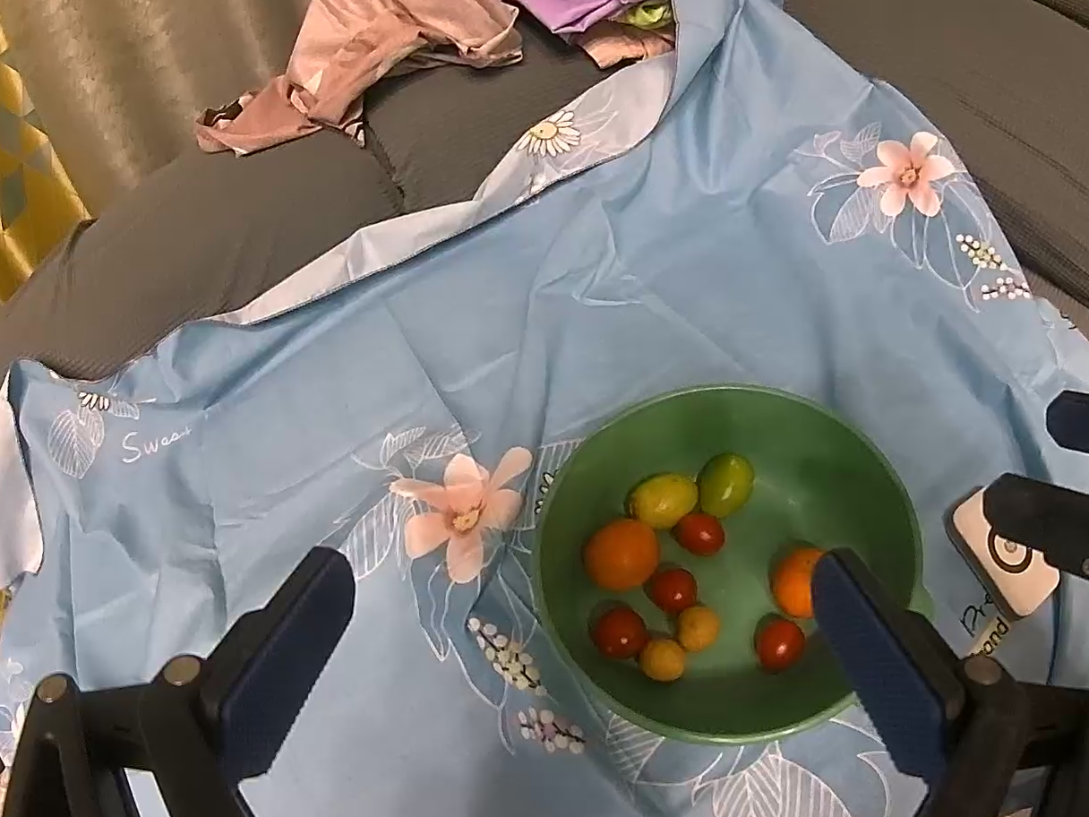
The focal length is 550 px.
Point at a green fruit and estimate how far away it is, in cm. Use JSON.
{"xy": [724, 484], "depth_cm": 34.0}
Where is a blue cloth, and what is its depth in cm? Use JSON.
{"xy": [689, 225], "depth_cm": 55.8}
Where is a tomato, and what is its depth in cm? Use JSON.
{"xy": [620, 633], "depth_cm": 29.0}
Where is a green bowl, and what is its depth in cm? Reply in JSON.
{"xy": [828, 492], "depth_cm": 32.5}
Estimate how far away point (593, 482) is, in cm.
32.2
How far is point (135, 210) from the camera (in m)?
0.43
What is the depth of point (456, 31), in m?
0.46
